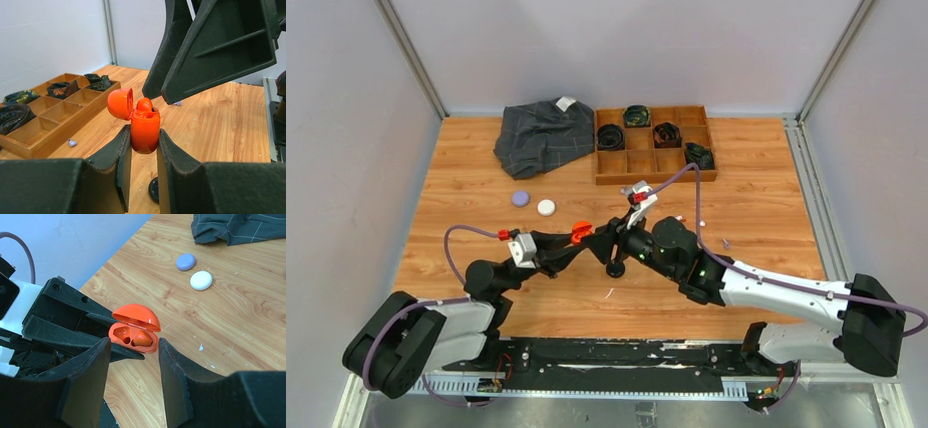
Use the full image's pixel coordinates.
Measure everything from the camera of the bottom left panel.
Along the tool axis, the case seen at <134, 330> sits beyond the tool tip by 1.5 centimeters.
